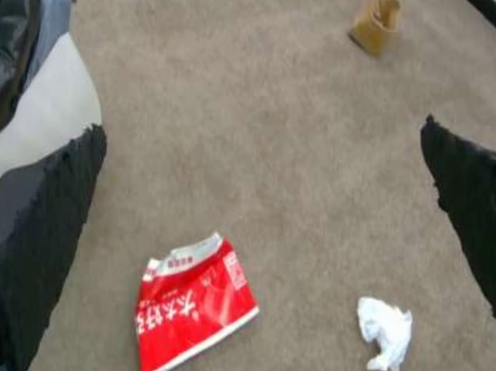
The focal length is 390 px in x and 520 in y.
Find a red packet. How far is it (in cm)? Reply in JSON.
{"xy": [193, 305], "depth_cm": 49.6}
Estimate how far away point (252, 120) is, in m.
0.74
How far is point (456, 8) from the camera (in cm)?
131.4
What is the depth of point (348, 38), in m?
1.01
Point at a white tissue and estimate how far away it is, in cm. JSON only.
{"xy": [385, 332], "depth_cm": 54.0}
